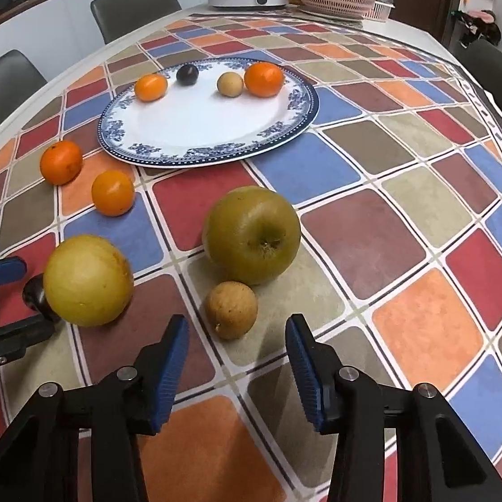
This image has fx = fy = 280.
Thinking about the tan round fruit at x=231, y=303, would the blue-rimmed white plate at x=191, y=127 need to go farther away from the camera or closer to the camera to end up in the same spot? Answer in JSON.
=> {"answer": "closer"}
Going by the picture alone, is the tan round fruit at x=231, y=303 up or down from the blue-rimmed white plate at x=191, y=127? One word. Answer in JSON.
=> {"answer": "down"}
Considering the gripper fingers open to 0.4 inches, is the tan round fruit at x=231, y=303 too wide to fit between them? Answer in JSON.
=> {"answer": true}
